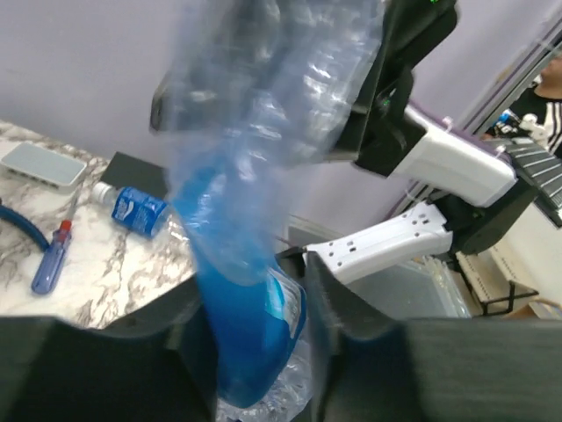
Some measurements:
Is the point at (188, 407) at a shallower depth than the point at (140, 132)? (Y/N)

Y.

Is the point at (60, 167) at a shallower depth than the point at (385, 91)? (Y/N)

N.

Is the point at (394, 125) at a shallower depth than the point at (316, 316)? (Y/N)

N.

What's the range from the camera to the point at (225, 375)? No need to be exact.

Around 11 cm.

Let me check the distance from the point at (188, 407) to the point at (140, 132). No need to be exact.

Around 67 cm.

